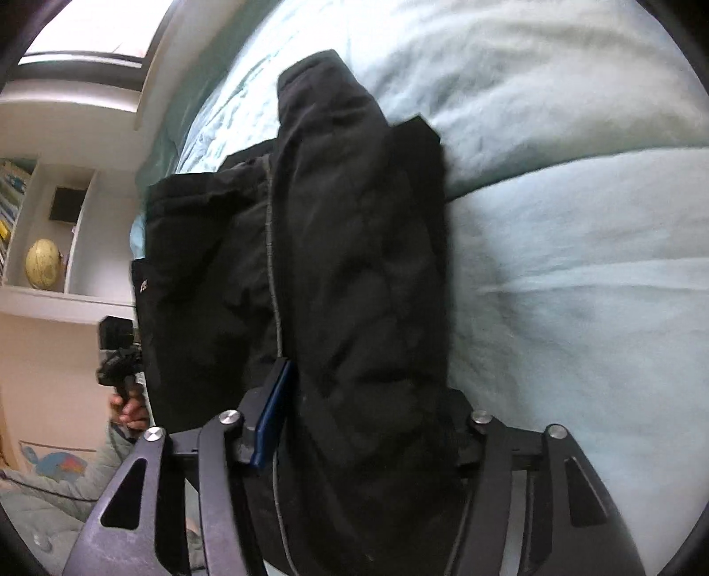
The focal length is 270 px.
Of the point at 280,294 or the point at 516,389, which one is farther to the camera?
the point at 280,294

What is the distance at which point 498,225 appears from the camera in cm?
9.4

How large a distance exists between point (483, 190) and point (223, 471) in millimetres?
129

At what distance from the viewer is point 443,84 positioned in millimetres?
107

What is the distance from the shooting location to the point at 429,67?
4.39 inches

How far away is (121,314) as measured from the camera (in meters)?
0.725

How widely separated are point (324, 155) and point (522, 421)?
0.130 meters

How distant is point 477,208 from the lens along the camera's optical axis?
0.330 feet

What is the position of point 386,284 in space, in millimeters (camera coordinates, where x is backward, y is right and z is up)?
(-87, 11, 3)

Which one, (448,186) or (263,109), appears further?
(263,109)

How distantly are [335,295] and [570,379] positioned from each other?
92 millimetres

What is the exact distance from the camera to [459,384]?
10.3 centimetres

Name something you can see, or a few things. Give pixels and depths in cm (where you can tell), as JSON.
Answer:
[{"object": "quilt", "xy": [576, 266], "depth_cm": 7.2}, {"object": "globe", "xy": [42, 264]}]

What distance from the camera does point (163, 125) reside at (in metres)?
0.599

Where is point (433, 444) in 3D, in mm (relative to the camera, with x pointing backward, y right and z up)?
(-71, 24, -45)

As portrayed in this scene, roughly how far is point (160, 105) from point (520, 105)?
0.953 m

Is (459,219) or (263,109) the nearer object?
(459,219)

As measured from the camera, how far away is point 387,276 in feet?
0.286
